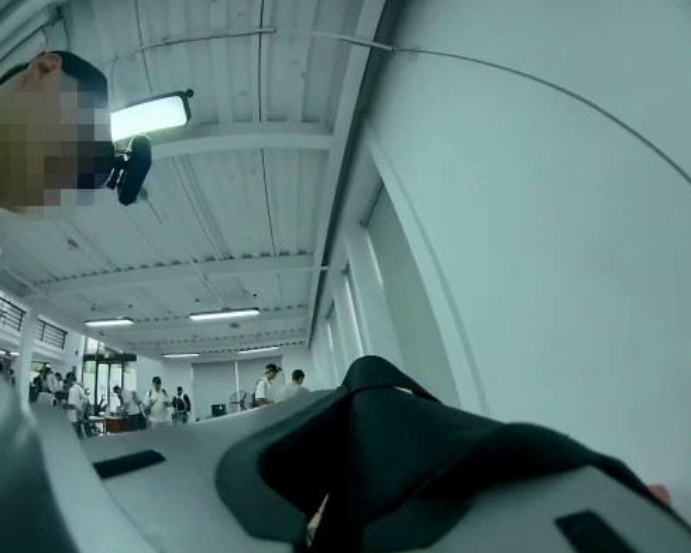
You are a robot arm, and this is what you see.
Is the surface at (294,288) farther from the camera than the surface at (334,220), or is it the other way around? The surface at (294,288) is more distant.
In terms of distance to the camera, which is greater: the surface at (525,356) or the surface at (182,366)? That would be the surface at (182,366).
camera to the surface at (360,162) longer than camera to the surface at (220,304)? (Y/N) N.
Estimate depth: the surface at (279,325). Maybe 4.59 m.
